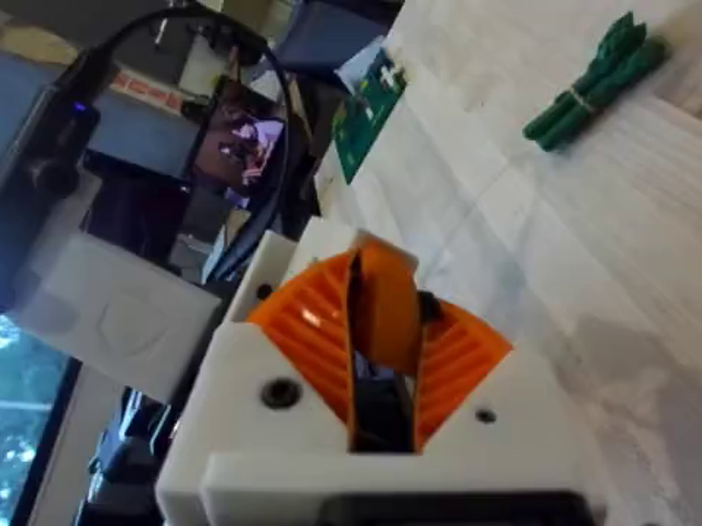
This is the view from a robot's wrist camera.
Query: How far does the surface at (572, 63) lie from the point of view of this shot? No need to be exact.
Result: It's 39 cm away.
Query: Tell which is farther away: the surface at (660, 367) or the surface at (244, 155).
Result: That's the surface at (244, 155).
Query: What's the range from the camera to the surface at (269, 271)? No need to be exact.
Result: Depth: 24 cm.
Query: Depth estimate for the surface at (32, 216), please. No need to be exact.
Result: Maybe 27 cm.
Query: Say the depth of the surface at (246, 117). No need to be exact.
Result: 159 cm.
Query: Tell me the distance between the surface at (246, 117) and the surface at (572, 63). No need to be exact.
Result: They're about 132 cm apart.
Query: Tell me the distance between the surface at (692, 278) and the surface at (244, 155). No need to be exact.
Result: Roughly 148 cm in a straight line.
